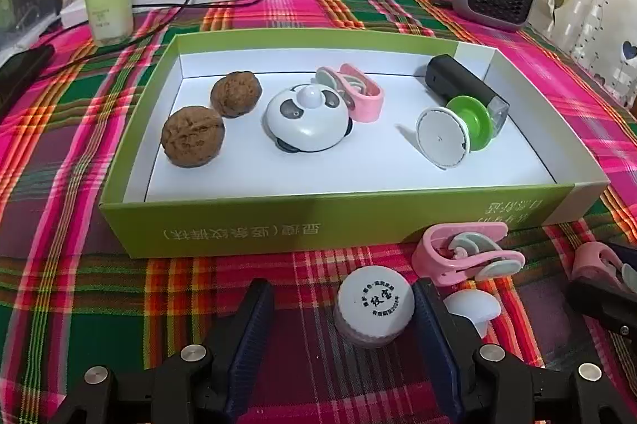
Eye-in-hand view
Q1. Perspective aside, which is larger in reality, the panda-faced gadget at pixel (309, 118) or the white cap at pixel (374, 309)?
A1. The panda-faced gadget.

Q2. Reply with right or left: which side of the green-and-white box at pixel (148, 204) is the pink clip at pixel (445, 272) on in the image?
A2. Right.

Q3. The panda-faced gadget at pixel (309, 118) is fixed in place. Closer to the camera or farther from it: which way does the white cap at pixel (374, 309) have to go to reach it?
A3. Farther.

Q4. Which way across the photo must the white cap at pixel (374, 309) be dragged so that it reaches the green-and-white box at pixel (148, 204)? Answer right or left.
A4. Left.

